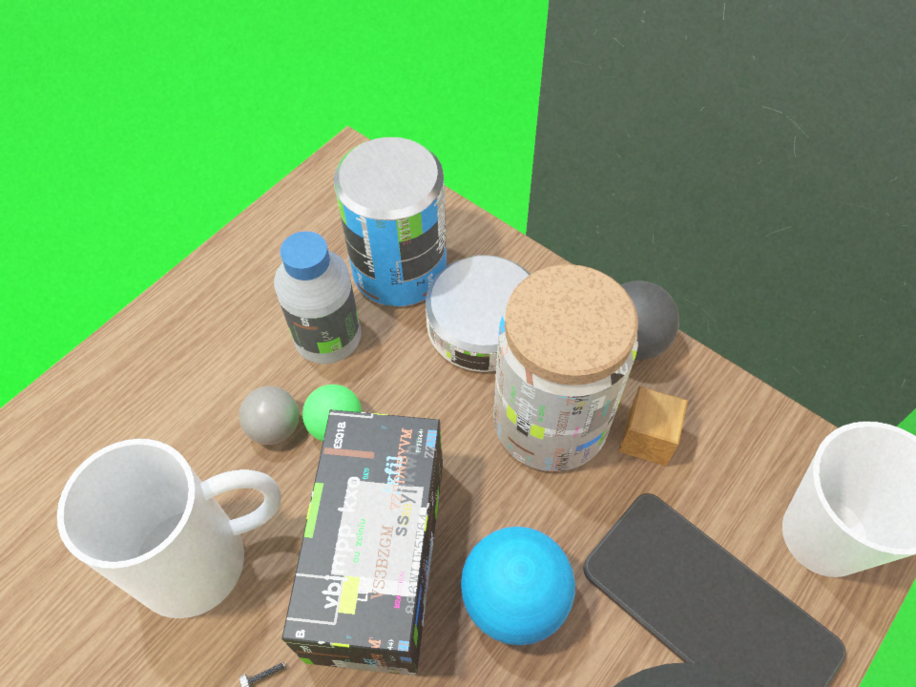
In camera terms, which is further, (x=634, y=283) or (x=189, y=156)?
(x=189, y=156)

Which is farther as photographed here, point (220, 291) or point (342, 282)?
point (220, 291)

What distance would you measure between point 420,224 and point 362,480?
0.177 metres

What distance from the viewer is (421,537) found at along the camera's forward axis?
1.478ft

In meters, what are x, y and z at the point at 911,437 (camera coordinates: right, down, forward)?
(0.259, 0.054, 0.463)

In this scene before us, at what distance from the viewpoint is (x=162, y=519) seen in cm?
52.6

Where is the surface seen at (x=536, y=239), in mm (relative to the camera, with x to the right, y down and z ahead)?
(122, -160, 1254)

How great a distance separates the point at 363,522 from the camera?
1.494 feet

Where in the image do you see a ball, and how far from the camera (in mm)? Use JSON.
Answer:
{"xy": [518, 586], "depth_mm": 444}

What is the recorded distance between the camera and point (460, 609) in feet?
1.646

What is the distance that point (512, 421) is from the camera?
0.507 meters

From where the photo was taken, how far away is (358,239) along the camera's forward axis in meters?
0.555

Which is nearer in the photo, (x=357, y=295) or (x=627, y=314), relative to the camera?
(x=627, y=314)

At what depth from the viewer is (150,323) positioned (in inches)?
24.11

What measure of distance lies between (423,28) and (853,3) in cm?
130.7

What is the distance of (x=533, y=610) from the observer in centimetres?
44.4

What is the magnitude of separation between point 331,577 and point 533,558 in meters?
0.112

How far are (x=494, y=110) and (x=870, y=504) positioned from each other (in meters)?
1.353
